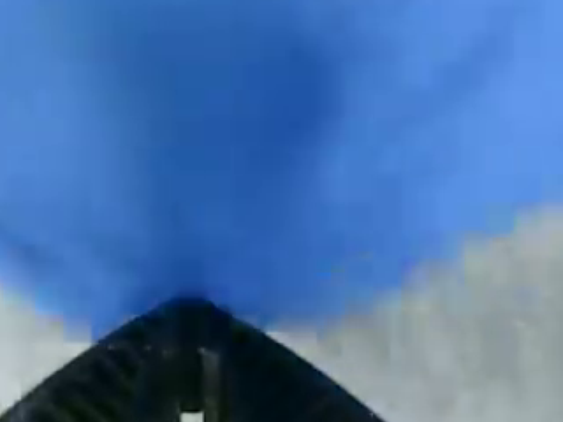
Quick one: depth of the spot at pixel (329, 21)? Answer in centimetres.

11.4

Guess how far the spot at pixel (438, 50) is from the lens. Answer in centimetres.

11.3

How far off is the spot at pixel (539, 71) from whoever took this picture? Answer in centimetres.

11.3

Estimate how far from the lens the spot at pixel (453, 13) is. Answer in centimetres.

11.0

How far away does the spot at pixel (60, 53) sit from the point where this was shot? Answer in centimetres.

12.5

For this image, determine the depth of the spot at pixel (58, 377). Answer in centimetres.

11.0

